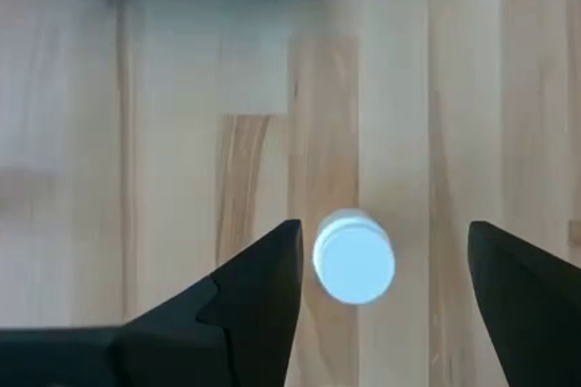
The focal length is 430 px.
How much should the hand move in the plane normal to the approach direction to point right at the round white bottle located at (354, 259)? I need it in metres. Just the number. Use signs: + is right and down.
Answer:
-0.01, 0.05
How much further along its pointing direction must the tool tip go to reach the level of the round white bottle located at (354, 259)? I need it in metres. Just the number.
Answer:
0.08
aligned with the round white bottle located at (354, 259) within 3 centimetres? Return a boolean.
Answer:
False
